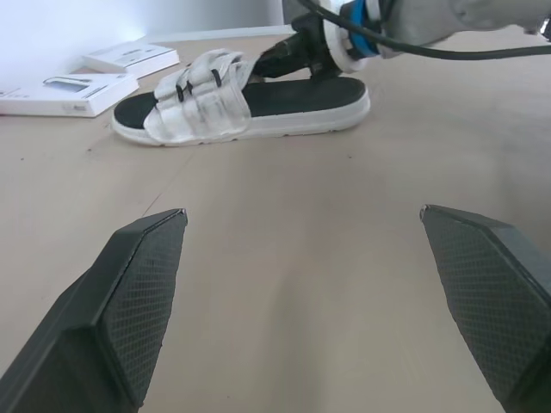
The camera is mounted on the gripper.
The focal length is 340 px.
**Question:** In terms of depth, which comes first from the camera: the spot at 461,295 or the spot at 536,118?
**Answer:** Looks like the spot at 461,295.

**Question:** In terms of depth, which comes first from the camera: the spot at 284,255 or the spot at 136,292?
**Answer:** Looks like the spot at 136,292.

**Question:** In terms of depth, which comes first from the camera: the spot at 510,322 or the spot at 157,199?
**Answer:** Looks like the spot at 510,322.

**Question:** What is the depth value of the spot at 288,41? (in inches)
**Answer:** 12.7 inches or so.

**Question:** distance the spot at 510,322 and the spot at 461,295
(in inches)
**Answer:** The distance is about 0.7 inches.

